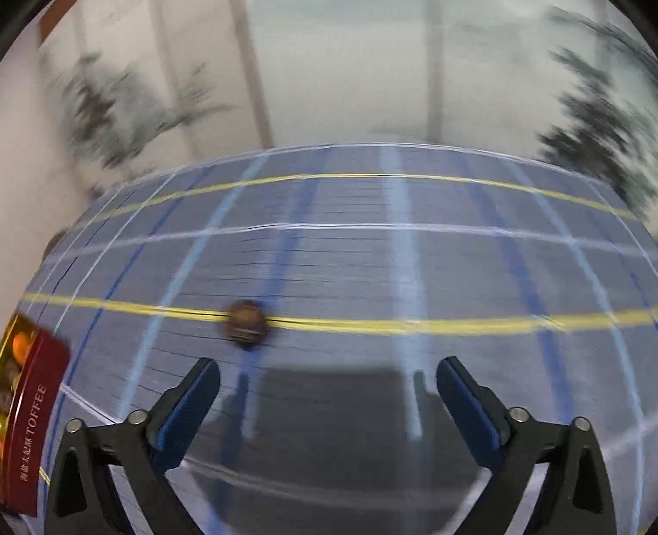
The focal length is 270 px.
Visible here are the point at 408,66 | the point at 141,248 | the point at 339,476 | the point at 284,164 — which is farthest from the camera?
the point at 408,66

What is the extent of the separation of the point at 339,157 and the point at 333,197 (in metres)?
0.12

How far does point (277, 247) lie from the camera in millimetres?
247

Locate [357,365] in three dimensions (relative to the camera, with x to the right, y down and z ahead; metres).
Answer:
(0.018, 0.062, 0.158)

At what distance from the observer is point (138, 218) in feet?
1.17

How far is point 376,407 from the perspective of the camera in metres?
0.14

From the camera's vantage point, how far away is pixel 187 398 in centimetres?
7.5

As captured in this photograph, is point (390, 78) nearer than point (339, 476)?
No

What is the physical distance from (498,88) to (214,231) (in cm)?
75.7

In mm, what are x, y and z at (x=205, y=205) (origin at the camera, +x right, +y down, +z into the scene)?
(-171, -88, 335)

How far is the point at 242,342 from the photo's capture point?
0.17 m

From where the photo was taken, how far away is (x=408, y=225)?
0.816 ft

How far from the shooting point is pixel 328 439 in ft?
0.42

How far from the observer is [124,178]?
1.13 meters

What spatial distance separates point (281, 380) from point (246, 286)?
0.300 ft

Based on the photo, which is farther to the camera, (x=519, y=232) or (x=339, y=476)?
(x=519, y=232)

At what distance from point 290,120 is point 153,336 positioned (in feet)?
2.37

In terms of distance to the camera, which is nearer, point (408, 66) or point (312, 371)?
point (312, 371)

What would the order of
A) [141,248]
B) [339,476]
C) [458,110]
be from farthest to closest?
[458,110]
[141,248]
[339,476]

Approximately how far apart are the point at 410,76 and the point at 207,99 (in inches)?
27.37

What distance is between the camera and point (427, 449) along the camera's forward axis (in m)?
0.11

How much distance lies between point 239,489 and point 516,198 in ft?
1.34

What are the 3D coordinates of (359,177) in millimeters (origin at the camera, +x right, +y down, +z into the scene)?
(39, -118, 331)
